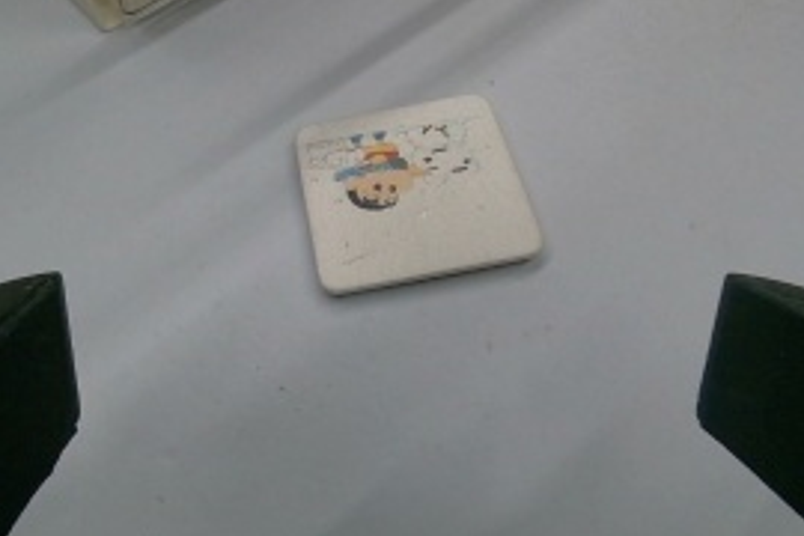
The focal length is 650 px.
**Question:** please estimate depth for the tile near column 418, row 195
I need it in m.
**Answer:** Roughly 0.179 metres.

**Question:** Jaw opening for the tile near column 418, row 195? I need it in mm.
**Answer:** 58 millimetres wide.

